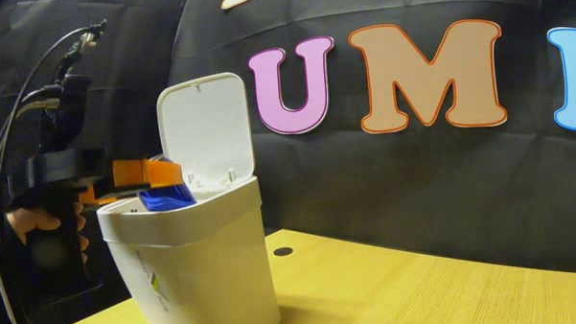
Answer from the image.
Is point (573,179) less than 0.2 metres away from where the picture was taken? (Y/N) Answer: N.
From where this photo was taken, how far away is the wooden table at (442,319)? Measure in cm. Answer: About 40.1 centimetres.
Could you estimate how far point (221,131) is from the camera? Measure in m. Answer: About 0.468 metres.
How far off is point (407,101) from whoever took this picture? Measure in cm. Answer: About 67.4 centimetres.
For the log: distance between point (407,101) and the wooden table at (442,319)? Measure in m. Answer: About 0.525 metres.
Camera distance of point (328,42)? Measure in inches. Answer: About 30.8 inches.
